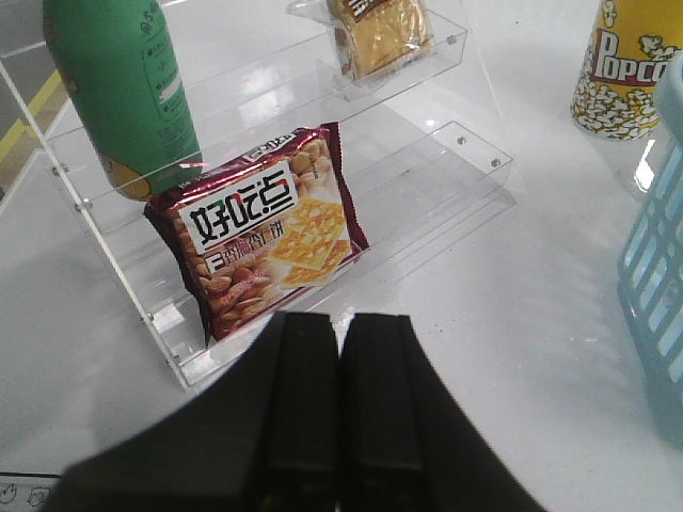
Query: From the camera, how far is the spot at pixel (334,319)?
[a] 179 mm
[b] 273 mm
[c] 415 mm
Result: [c] 415 mm
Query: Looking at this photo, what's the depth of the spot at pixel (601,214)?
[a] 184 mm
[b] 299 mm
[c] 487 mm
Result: [c] 487 mm
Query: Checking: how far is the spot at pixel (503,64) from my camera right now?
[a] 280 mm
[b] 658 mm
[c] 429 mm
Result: [b] 658 mm
